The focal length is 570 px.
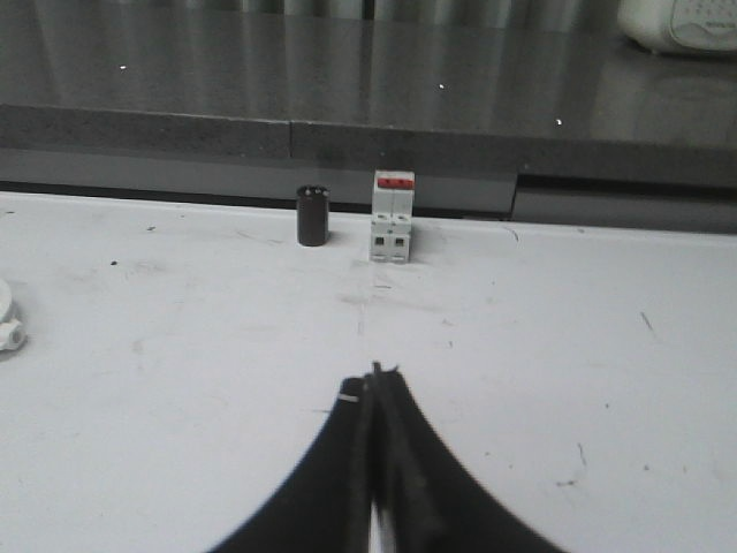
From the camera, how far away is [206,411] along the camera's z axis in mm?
352

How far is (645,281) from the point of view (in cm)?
49.8

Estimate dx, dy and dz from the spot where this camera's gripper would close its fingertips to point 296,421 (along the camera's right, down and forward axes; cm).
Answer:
(-4.5, 6.5, 23.1)

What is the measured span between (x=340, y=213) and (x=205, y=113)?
6.39 inches

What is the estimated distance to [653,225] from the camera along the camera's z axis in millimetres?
580

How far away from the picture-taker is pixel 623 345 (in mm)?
422

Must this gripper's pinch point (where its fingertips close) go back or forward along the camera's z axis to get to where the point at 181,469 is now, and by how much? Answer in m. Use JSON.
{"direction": "forward", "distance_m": 0.198}

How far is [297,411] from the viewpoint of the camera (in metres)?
0.35

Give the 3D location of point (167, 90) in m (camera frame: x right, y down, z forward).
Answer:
(-0.210, -0.184, 0.607)

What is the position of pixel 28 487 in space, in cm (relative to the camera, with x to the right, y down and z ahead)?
(-17.7, 11.8, 30.1)

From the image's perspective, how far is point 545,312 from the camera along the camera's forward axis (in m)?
0.45

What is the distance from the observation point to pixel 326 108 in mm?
578

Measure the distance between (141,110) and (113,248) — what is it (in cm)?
13.8

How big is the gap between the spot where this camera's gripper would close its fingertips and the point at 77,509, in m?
0.25

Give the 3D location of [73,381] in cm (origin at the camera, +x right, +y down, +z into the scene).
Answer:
(-18.8, 7.7, 36.9)

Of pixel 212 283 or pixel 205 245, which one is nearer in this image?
pixel 212 283

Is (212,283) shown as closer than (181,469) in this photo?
No

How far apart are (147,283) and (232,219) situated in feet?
0.41

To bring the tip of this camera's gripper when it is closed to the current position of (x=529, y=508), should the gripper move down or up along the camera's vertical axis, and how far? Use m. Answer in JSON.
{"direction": "down", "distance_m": 0.098}

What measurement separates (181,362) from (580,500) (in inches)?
10.31

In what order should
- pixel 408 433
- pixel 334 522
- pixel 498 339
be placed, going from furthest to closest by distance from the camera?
1. pixel 498 339
2. pixel 408 433
3. pixel 334 522

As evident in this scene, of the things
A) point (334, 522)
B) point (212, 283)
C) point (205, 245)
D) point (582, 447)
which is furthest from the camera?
point (205, 245)

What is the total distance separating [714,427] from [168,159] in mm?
511

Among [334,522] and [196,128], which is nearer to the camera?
[334,522]

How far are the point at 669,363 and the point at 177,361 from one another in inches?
13.56

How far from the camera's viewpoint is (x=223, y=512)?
29.4cm

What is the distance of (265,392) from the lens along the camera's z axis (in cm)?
36.8
